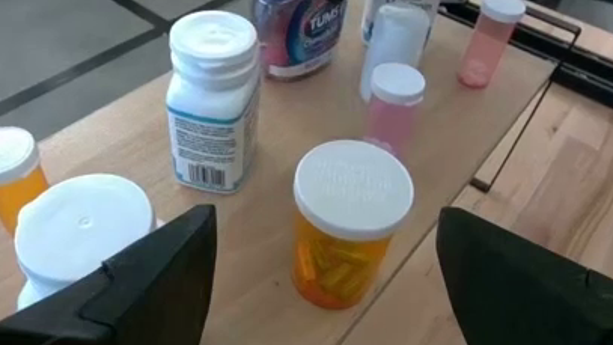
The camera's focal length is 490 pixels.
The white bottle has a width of 4.0 centimeters.
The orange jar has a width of 4.1 centimeters.
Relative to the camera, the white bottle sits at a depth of 22.0 centimeters.
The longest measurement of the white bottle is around 9.2 centimeters.
